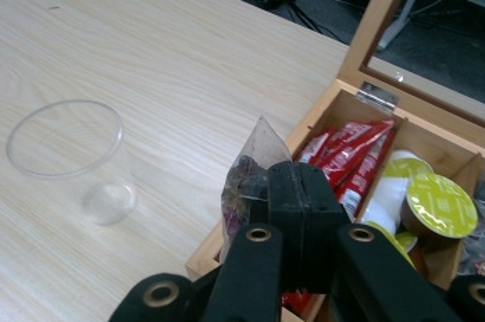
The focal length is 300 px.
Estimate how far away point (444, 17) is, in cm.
201.0
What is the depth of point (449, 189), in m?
0.229
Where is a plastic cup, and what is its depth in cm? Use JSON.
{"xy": [64, 142], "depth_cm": 24.5}
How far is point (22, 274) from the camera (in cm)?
23.7
